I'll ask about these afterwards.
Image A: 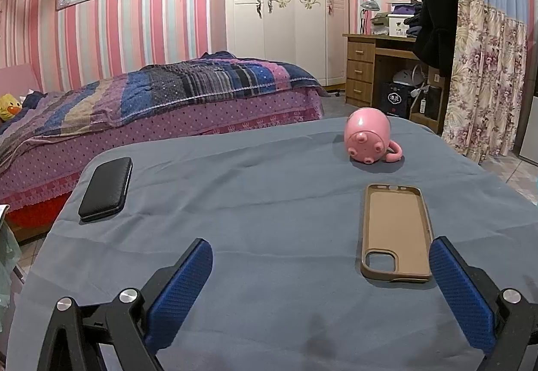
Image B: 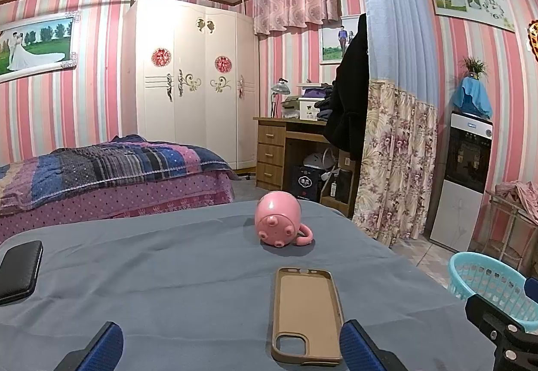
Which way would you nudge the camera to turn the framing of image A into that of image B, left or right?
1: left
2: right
2: right
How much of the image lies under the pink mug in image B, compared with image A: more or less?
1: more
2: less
2: less
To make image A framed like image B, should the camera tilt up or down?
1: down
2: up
2: up
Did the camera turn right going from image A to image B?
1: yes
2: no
1: yes
